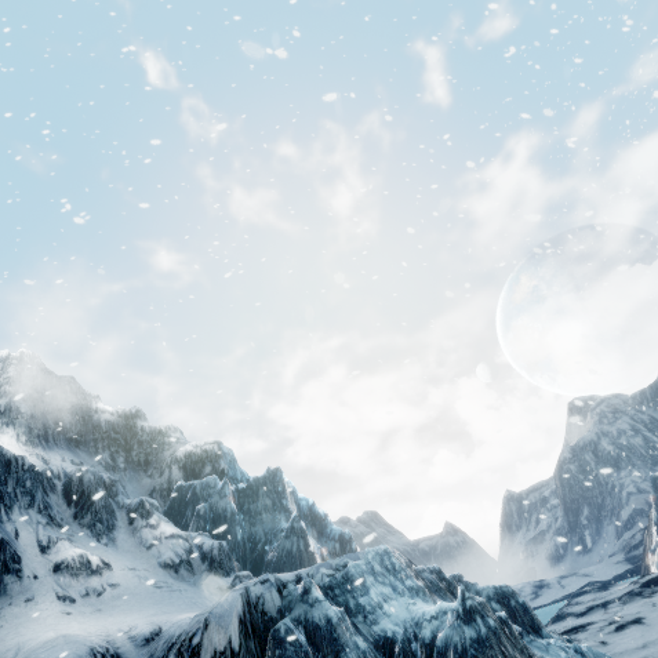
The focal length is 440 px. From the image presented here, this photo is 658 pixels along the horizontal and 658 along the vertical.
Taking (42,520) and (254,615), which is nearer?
(254,615)

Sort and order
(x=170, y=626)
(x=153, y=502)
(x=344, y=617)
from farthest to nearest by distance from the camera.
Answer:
(x=153, y=502)
(x=170, y=626)
(x=344, y=617)

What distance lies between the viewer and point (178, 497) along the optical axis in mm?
28734

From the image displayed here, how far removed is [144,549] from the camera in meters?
22.2

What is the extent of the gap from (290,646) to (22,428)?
28183 millimetres

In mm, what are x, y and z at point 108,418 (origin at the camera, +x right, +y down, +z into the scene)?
(-17435, 7415, 36892)

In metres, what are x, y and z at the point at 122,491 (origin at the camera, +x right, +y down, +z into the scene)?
(-12.48, 10.12, 27.73)

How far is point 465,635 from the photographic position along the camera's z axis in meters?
8.28

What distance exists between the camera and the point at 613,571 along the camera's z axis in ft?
160

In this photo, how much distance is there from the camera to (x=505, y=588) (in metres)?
12.3

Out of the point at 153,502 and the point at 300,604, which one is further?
the point at 153,502

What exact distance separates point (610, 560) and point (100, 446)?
5966 cm

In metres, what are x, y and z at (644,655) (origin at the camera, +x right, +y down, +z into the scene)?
(10.07, 10.44, 12.39)

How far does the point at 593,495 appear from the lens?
73.1 meters

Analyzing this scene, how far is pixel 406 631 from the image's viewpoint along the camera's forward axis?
970cm

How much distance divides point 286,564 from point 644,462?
7440cm

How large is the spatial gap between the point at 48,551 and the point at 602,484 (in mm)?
83300

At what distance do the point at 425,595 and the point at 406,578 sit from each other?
0.65 metres

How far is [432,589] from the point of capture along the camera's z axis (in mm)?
12233

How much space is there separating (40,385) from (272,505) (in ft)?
65.7

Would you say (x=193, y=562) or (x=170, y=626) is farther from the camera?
(x=193, y=562)

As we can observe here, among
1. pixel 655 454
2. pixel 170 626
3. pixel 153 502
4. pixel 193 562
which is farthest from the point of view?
pixel 655 454

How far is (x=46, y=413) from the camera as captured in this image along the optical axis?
110 ft
